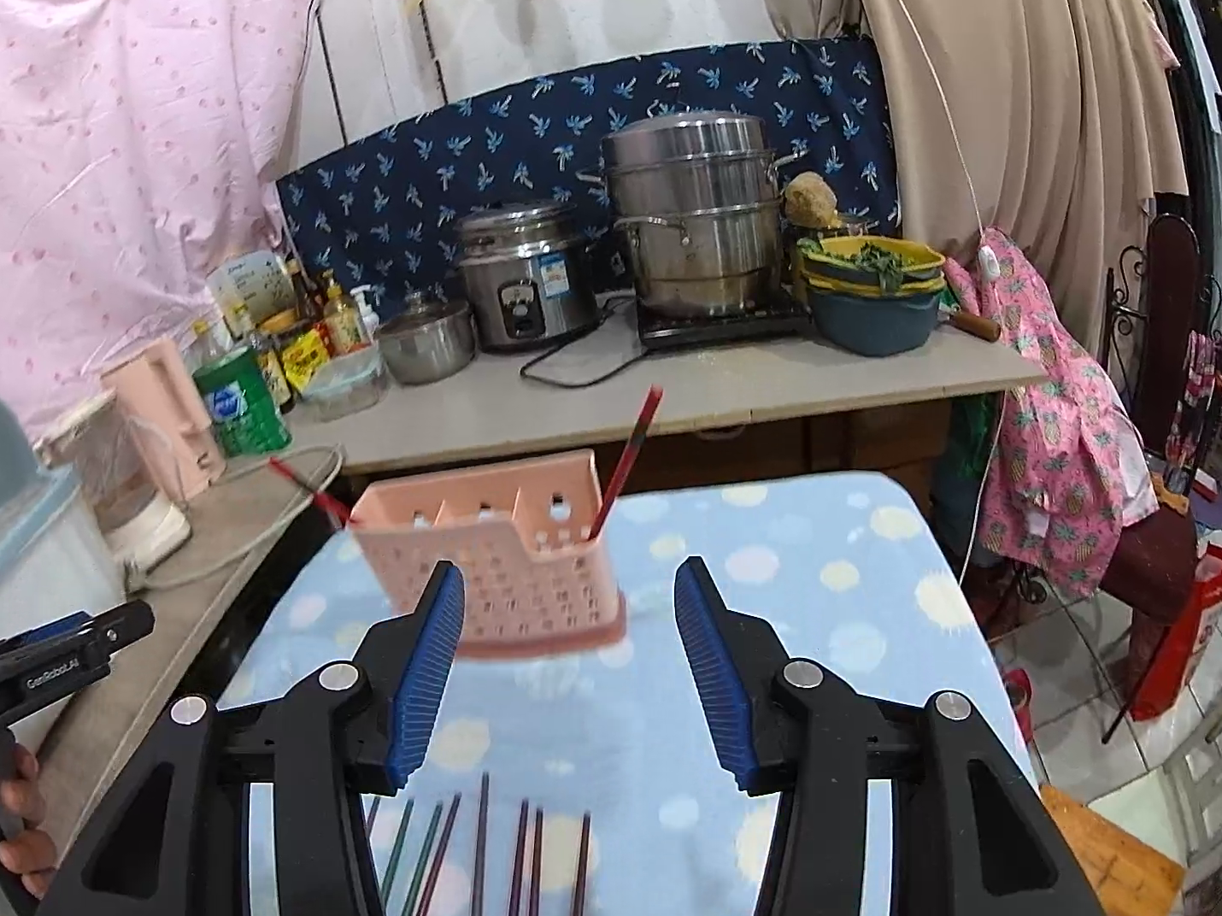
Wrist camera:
How wide is the rice cooker located at column 525, row 256 from the gripper's point of view? Reply in plain English. In reality, the rice cooker located at column 525, row 256 is 228 mm wide.
So how far away from us is the light blue spotted cloth located at column 833, row 557 in this picture? Reply in plain English. The light blue spotted cloth located at column 833, row 557 is at a depth of 419 mm.
